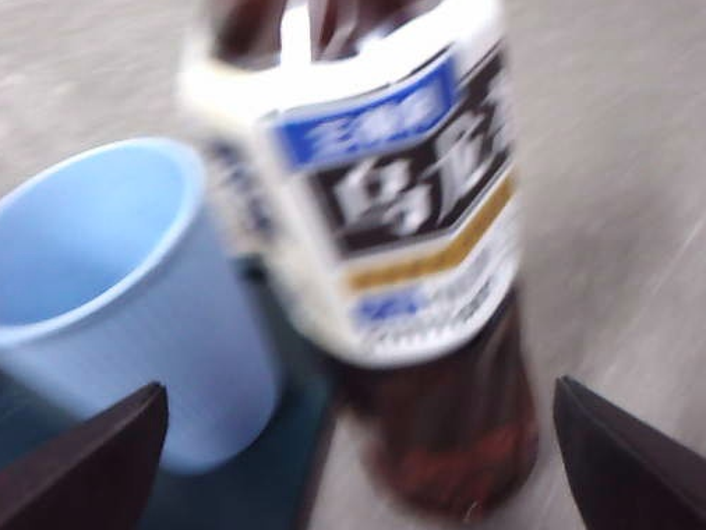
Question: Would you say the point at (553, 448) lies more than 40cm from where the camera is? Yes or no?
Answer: No

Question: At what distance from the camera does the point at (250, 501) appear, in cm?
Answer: 24cm

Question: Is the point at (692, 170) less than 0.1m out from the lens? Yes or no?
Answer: No

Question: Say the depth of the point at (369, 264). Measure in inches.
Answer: 5in

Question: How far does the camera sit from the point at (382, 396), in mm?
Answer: 170mm

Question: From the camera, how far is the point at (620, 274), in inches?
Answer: 11in

